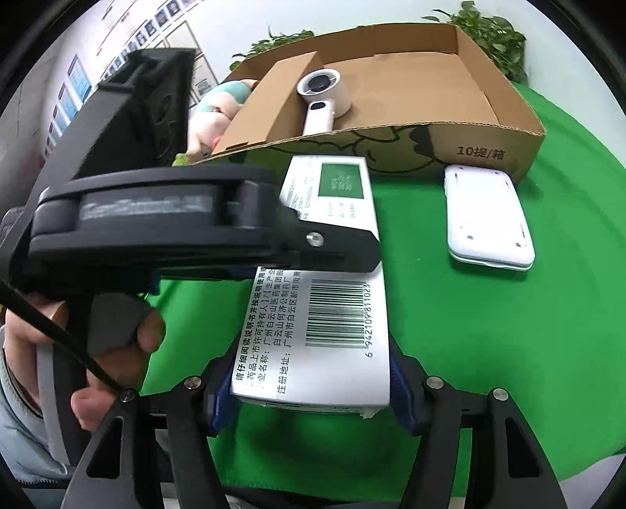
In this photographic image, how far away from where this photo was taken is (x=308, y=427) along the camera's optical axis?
0.372 ft

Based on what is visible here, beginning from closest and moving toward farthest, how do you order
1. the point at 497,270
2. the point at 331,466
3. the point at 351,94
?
the point at 331,466 → the point at 497,270 → the point at 351,94

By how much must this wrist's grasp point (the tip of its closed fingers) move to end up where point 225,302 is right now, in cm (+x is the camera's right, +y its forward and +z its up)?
(-7.0, 5.2, 1.4)

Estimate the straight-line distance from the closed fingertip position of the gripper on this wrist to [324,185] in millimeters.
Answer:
90

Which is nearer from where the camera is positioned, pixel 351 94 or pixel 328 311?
pixel 328 311

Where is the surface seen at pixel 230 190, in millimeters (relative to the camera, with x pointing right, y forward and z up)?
(-18, 49, 18)

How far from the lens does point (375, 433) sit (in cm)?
10.1

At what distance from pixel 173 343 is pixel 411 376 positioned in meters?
0.186

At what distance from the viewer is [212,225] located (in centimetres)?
4.6

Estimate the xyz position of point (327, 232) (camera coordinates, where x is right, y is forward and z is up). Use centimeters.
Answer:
(0.5, 8.5, 1.4)

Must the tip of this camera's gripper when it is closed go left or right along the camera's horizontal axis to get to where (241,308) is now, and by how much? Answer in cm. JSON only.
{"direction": "left", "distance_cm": 5.4}

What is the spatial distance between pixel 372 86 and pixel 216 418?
391 mm

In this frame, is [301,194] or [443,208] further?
[443,208]

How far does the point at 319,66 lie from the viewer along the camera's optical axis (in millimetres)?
302

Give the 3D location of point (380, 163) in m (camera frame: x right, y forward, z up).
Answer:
(0.059, 0.187, 0.094)

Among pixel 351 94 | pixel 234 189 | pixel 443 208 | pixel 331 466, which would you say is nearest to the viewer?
pixel 234 189

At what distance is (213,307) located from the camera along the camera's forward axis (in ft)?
0.597

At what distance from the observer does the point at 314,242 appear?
8.2cm

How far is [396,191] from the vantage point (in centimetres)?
19.0

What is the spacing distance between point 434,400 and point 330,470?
78 millimetres

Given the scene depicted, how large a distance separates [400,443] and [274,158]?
0.775 ft

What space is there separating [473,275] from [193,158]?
0.318m

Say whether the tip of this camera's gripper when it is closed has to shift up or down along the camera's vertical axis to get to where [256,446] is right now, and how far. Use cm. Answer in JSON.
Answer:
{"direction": "down", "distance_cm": 6.6}

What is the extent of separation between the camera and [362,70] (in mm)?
290

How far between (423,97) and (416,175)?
15.0 centimetres

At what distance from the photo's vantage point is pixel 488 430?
48 mm
